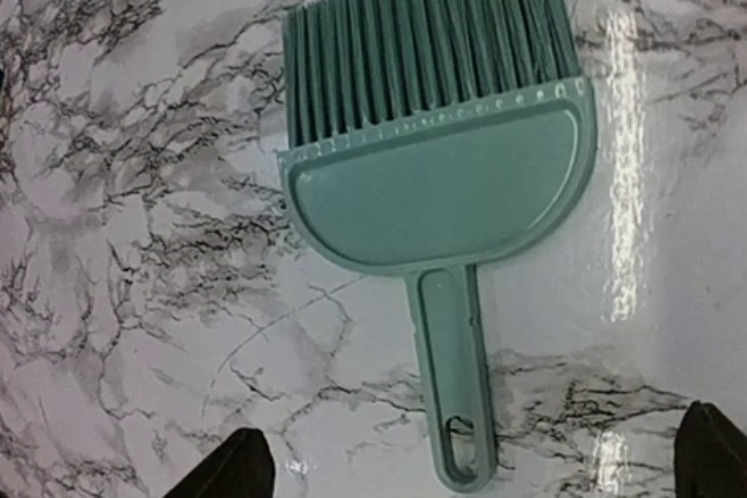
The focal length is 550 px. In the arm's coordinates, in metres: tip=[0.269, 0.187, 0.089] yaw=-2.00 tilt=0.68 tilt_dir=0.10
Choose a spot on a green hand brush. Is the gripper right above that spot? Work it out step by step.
Green hand brush: pixel (443, 124)
Where the gripper would land: (549, 369)
Error right in the image ≈ -0.033 m
Error up in the image ≈ 0.082 m
Image right, in the arm's axes = (cos(yaw), sin(yaw)) = (cos(-2.00), sin(-2.00)) = (-0.416, -0.909)
Image up, in the arm's axes = (-sin(yaw), cos(yaw)) = (0.909, -0.416)
Move = error right * image right + error up * image up = -0.033 * (-0.416, -0.909) + 0.082 * (0.909, -0.416) = (0.088, -0.004) m
Target = tip + move = (0.269, 0.187) + (0.088, -0.004) = (0.357, 0.183) m
Length of the move = sqrt(0.088^2 + (-0.004)^2) = 0.088 m
Lined up (within 0.02 m)? 0.088 >= 0.02, so no
